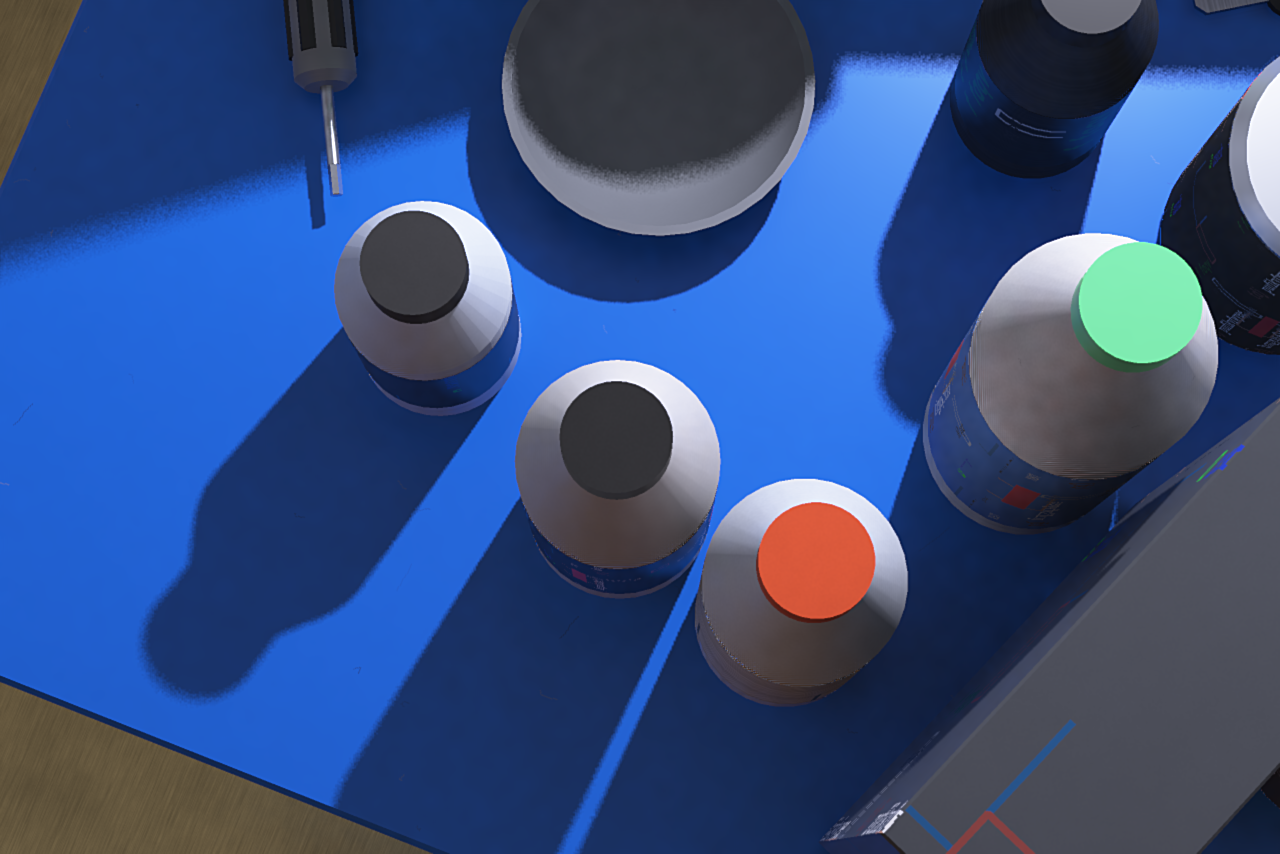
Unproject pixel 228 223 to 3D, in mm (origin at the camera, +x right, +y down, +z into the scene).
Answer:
(-132, -65, 868)

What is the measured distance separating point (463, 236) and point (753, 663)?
0.151 metres

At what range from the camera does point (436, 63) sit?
2.875 ft

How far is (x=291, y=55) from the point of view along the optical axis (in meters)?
0.862

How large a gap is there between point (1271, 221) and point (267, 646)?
0.331 metres

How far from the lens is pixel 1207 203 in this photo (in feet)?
2.601

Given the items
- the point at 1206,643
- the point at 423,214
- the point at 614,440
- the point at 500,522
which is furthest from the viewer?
the point at 500,522

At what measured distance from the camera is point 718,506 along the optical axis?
853mm

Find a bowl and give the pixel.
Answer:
(658, 106)

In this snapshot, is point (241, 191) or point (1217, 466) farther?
point (241, 191)

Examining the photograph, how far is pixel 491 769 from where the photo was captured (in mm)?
840

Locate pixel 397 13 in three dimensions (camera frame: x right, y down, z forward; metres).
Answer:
(-0.079, -0.134, 0.879)

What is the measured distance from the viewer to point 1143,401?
68.8 centimetres

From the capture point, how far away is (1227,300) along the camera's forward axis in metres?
0.820

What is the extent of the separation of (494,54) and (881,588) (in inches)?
9.93

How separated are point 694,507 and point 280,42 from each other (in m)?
0.236

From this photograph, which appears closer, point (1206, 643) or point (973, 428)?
point (1206, 643)

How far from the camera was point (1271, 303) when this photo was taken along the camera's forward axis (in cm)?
79.7
